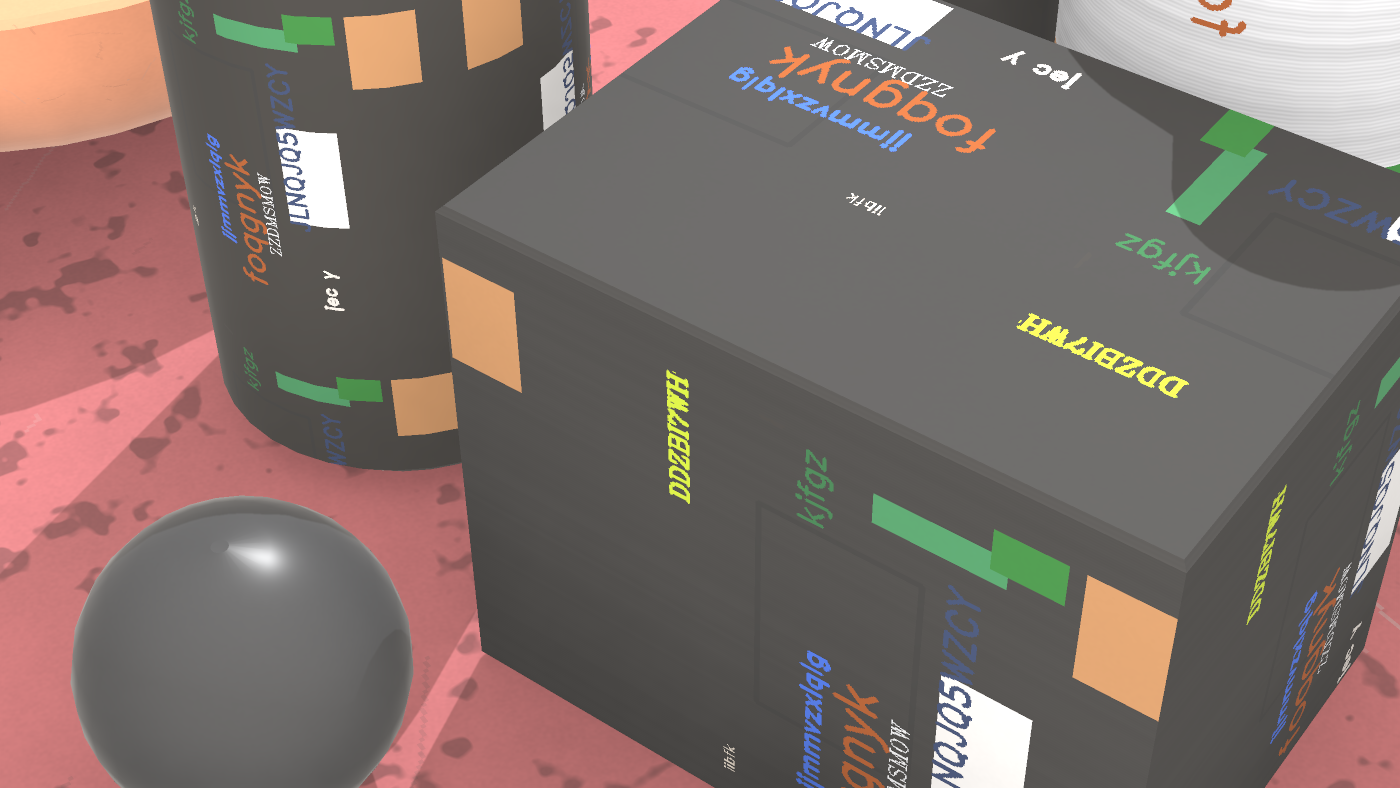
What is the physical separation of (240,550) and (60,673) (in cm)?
5.7

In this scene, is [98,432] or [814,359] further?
[98,432]

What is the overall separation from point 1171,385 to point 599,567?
0.267ft

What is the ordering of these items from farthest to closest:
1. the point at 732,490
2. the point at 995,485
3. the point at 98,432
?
1. the point at 98,432
2. the point at 732,490
3. the point at 995,485

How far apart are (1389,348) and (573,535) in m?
0.102

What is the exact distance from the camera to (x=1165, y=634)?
23.7cm

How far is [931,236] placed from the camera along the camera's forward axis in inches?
10.58

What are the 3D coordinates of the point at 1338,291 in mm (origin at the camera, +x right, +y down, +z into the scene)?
(71, -11, 261)

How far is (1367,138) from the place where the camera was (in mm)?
303

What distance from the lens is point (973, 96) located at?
29.0cm

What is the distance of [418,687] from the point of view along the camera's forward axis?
32.2 centimetres

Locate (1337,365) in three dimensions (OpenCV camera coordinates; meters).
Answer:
(0.069, -0.003, 0.252)

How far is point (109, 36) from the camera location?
35.9 cm

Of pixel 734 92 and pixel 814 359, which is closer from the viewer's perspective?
pixel 814 359

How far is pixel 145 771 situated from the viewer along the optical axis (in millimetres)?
281

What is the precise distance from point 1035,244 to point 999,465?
37mm

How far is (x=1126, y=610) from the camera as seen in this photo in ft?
0.782

